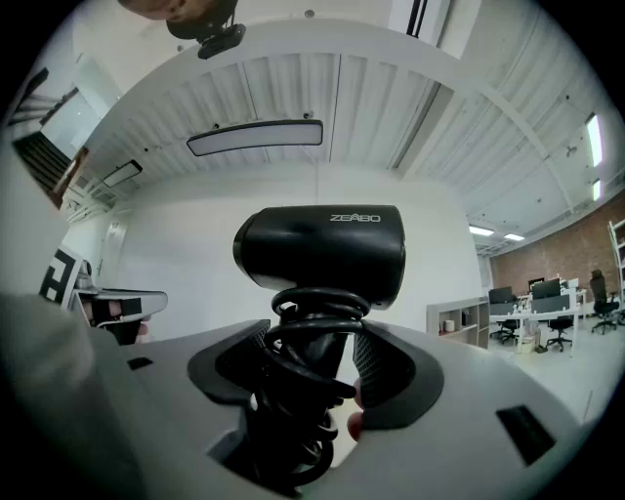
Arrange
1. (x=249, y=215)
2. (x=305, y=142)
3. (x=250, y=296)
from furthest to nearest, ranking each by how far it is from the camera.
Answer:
1. (x=249, y=215)
2. (x=250, y=296)
3. (x=305, y=142)

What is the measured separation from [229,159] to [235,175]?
0.734ft

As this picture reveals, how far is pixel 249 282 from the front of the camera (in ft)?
3.75

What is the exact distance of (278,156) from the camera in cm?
143.8

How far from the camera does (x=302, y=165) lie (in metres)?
1.48

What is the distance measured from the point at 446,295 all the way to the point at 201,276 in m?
2.28

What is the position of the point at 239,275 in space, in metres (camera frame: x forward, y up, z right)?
(1.159, -0.224, -0.615)

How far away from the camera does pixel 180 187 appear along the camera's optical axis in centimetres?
148.5

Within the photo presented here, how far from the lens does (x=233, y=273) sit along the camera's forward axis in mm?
1164

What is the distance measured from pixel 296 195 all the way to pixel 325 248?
1384 mm

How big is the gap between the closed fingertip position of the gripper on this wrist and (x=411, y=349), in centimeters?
7.5

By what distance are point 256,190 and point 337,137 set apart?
94.9 centimetres

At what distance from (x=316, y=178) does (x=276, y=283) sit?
59.96 inches

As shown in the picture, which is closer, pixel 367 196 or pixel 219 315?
pixel 219 315

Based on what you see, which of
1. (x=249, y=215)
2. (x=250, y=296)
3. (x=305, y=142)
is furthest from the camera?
(x=249, y=215)

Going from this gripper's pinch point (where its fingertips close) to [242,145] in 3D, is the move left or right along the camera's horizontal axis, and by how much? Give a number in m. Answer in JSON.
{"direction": "left", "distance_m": 0.548}

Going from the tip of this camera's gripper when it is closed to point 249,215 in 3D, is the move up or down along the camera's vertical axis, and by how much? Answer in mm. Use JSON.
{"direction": "up", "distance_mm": 376}

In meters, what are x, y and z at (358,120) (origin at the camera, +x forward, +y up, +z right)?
(0.979, 1.085, 0.388)

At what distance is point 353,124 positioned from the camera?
3.364 ft

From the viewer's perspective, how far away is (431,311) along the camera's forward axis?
1.02 metres

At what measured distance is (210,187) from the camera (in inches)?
56.76

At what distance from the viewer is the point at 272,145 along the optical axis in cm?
97.0

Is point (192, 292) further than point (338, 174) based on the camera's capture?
No

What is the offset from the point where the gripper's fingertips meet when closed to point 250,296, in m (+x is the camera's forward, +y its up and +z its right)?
(1.004, -0.328, -0.496)

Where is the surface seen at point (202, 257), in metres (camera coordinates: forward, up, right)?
(1.209, -0.076, -1.044)

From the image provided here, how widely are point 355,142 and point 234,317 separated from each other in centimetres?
190.5

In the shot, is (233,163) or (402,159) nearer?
(402,159)
